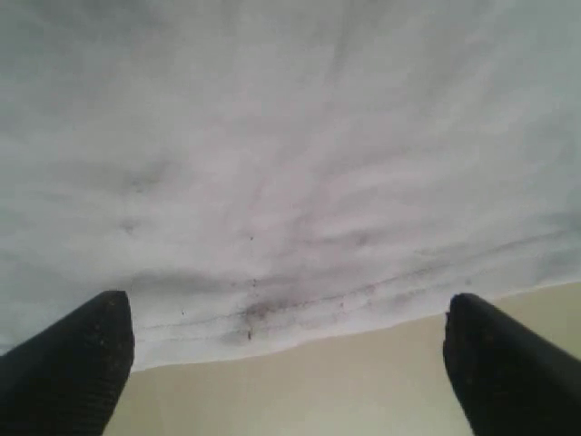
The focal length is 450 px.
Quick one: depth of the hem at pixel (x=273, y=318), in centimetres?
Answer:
~18.9 centimetres
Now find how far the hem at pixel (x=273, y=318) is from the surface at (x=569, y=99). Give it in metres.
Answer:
~0.144 metres
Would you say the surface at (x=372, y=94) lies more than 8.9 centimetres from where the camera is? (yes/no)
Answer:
yes
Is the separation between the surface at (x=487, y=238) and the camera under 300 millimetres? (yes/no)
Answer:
yes
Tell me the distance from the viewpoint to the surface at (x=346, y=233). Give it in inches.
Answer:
~7.2 inches
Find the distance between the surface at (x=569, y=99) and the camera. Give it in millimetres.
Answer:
~171 millimetres
